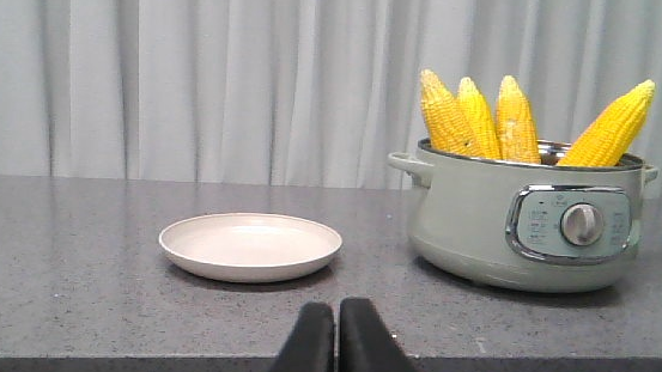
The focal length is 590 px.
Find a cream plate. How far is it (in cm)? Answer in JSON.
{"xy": [234, 247], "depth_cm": 68.2}
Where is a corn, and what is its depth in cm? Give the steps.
Pixel: (606, 139)
Opposite edges: (598, 117), (629, 144)
Size in the image = sqrt((629 - 598)^2 + (144 - 117)^2) = 41 px
Real size ≈ 4.2 cm
Distance = focal length * real size / size in the image = 590 * 4.2 / 41 = 60.4 cm
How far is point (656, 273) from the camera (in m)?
0.694
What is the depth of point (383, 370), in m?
0.088
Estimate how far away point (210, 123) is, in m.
1.033
